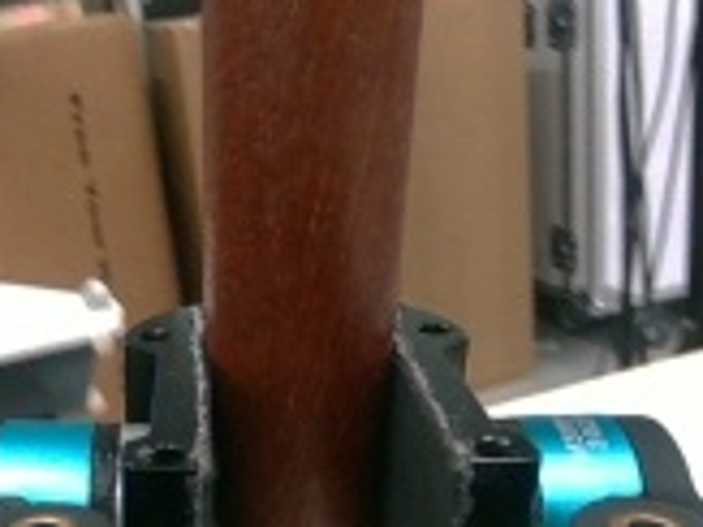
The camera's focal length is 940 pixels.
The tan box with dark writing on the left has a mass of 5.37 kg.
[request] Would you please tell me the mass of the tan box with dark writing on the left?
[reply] The tan box with dark writing on the left has a mass of 5.37 kg.
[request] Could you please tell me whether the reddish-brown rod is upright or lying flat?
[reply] The reddish-brown rod is upright.
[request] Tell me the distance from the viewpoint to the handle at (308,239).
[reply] 0.09 metres
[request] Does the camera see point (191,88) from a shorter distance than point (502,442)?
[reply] No
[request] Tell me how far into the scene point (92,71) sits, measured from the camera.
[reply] 1.59 metres
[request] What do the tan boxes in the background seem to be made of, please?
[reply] The tan boxes seem to be made of cardboard.
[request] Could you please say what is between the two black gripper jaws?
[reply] A reddish-brown rod is between the two black gripper jaws.
